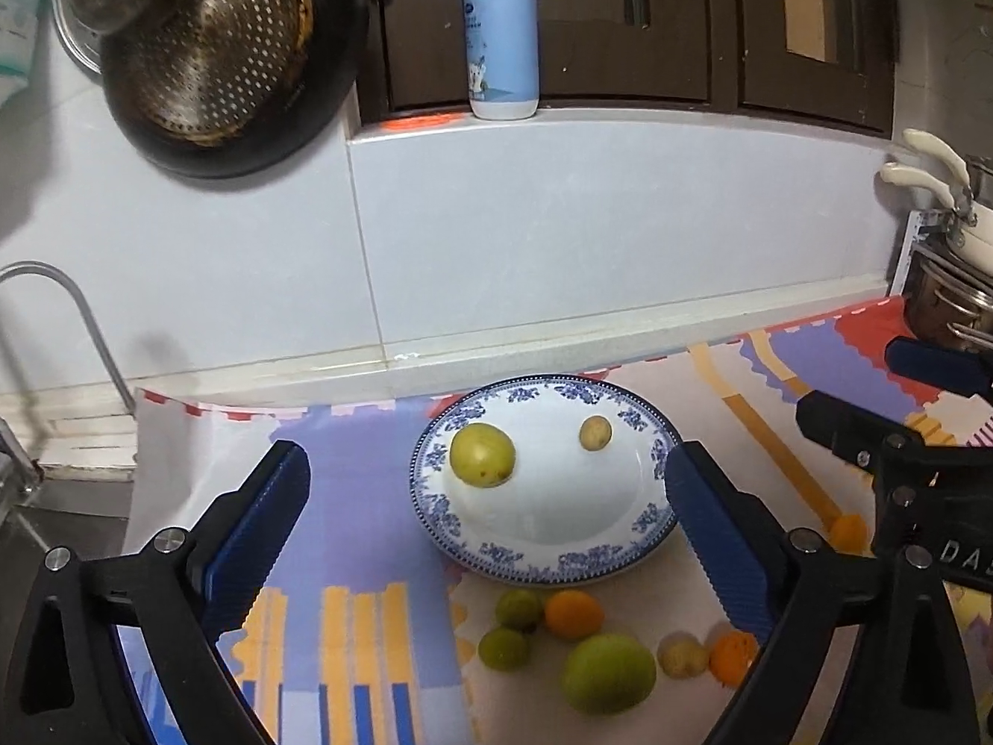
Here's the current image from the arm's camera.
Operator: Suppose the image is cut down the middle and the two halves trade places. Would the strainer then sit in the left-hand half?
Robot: no
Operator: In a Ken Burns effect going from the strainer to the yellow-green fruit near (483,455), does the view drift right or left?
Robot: right
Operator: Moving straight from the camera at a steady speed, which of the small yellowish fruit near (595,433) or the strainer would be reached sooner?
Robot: the strainer
